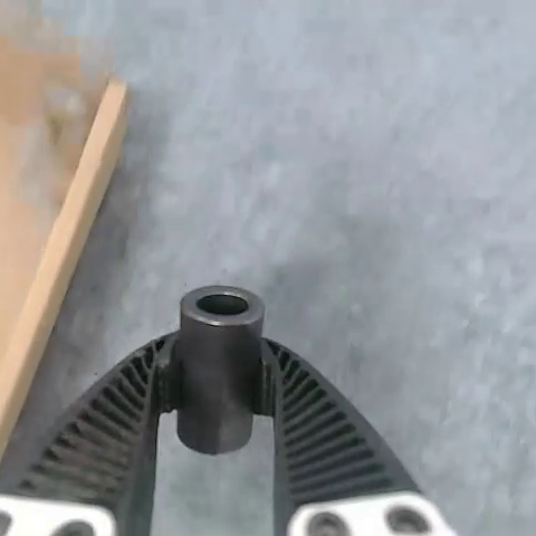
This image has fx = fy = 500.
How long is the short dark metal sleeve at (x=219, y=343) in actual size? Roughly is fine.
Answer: 40 millimetres
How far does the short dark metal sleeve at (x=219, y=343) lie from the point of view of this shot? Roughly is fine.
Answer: 109 millimetres
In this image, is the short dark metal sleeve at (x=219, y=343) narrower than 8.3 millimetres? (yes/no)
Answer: no
